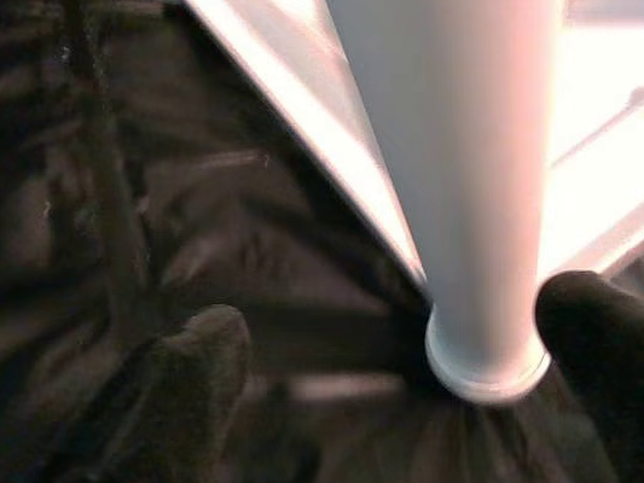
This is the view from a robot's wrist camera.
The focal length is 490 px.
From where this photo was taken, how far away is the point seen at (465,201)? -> 10.8cm.
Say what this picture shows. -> It is a close view from a gripper of a white tube-like object in front of bright white surfaces and crumpled dark material.
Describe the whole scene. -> A thick, pale cylindrical post with a rounded rim at its end runs down from the top of the view, between two dark gripper fingers. Wrinkled dark material fills the left side and continues along the bottom. Bright white surfaces lie behind the post.
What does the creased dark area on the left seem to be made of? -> Thin plastic sheeting or fabric
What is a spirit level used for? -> It is used to check whether a surface is level or upright.
